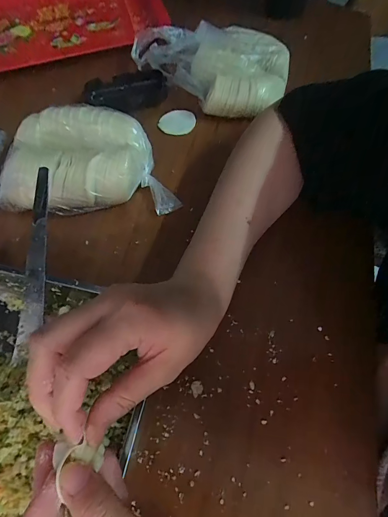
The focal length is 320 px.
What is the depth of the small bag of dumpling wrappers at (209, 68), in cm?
42.7
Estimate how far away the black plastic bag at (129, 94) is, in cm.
44.7
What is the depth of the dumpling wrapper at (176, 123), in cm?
41.7
